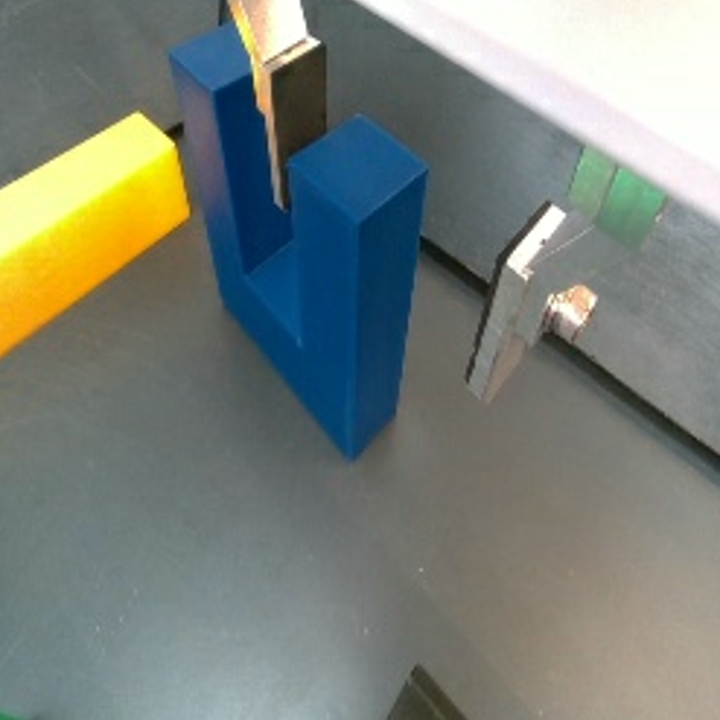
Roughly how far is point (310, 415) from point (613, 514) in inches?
5.36

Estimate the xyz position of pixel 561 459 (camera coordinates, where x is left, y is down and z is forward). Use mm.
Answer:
(-91, 34, 206)

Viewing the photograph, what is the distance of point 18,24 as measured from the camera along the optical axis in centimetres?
25.5

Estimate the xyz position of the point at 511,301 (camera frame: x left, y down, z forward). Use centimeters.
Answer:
(-3.8, -1.1, 11.4)

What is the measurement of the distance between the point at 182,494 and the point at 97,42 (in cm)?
22.8

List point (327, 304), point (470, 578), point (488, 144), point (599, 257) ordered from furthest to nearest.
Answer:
point (488, 144)
point (470, 578)
point (327, 304)
point (599, 257)

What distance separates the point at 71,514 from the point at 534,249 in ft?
0.62

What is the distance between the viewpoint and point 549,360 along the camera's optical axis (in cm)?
23.4

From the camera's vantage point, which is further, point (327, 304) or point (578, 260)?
point (327, 304)

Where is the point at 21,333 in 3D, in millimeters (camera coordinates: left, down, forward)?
(169, -10, 224)

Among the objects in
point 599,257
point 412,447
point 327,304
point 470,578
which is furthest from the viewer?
point 412,447

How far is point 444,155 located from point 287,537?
0.18 meters

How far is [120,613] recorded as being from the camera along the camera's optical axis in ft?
0.55

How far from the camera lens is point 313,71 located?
15.2cm

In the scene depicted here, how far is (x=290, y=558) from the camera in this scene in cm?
18.0

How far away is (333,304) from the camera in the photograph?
0.15 m

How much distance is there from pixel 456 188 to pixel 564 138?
5.6 cm

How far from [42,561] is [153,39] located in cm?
25.3

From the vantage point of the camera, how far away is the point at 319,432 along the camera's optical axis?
8.18 inches

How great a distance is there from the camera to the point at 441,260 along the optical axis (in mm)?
265

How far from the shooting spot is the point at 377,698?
6.24 inches

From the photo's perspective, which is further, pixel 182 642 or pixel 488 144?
pixel 488 144
